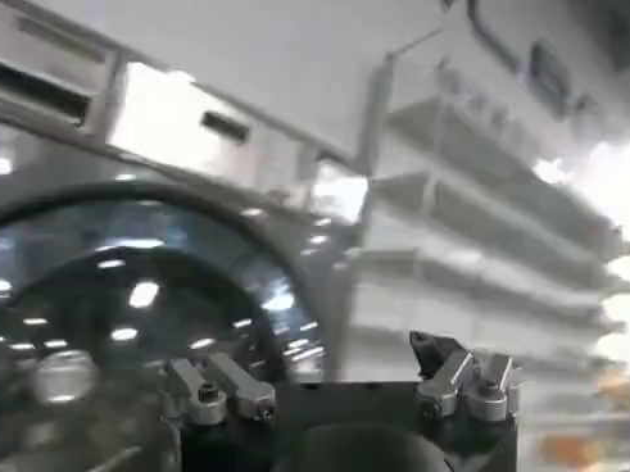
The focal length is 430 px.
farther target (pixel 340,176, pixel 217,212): pixel 340,176
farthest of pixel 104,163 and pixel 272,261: pixel 272,261
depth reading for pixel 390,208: 192.1 cm
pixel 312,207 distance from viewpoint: 65.9 cm
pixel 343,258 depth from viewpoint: 70.7 cm
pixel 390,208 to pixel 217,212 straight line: 143.9 cm
